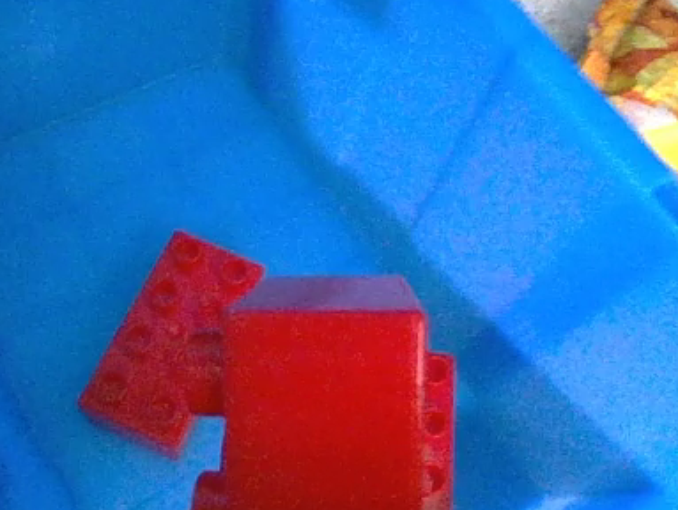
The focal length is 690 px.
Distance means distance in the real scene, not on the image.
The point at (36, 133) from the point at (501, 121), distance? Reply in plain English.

Straight-line distance, the point at (36, 133) to the point at (501, 121): 16.0 centimetres.

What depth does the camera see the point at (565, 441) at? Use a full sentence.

The camera depth at the point at (565, 441) is 19.9 centimetres.

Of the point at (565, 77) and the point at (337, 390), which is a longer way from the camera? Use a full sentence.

From the camera's viewpoint, the farther of the point at (565, 77) and the point at (337, 390) is the point at (565, 77).

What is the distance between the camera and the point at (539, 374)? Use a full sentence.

The camera is separated from the point at (539, 374) by 19.8 centimetres.

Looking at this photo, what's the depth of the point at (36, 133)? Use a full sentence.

Along the camera's viewing axis, the point at (36, 133) is 23.7 centimetres out.

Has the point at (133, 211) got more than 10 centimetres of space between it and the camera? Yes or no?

yes

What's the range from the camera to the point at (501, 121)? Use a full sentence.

Relative to the camera, the point at (501, 121) sits at a depth of 16.9 centimetres.

